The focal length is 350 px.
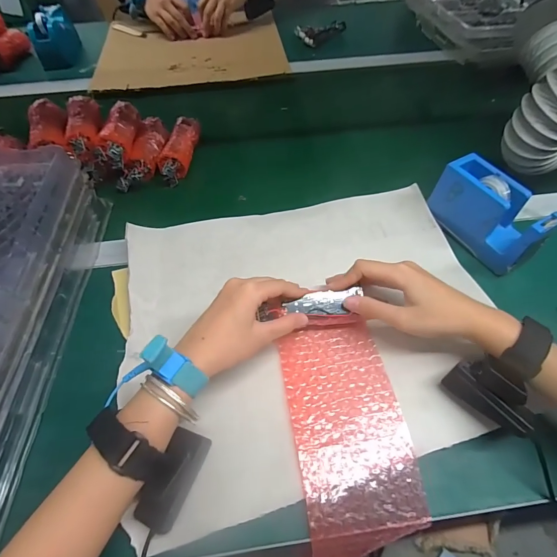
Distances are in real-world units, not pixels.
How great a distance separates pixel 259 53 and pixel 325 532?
32.44 inches

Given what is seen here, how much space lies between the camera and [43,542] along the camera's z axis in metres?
0.207

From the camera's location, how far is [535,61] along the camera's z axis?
1.441 feet

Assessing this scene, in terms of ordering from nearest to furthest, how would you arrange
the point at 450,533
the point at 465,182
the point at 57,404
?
the point at 57,404 < the point at 465,182 < the point at 450,533

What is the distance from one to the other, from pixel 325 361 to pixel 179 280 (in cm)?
19.0

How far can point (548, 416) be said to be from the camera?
32.8 centimetres

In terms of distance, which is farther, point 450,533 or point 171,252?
point 450,533

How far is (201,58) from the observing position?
0.734 m

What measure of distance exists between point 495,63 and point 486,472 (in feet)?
2.249

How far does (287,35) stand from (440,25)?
1.063ft

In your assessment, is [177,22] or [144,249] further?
[177,22]

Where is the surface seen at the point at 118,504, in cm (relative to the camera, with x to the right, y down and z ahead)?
(-11.1, 15.7, 24.2)

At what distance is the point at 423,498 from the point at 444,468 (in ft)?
0.104

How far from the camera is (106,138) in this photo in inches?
18.73

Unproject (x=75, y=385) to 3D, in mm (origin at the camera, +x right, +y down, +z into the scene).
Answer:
(-214, 113, 367)

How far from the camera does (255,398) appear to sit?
0.331 m

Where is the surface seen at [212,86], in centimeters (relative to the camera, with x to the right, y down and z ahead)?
(-12.8, -37.1, 67.4)

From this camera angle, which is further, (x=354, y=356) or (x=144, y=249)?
(x=144, y=249)

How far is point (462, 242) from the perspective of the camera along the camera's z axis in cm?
43.9

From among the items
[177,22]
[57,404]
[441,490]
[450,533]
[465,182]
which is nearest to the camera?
[441,490]

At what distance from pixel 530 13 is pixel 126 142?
59.3cm

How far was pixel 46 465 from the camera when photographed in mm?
325

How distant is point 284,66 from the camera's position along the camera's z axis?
70.0 centimetres
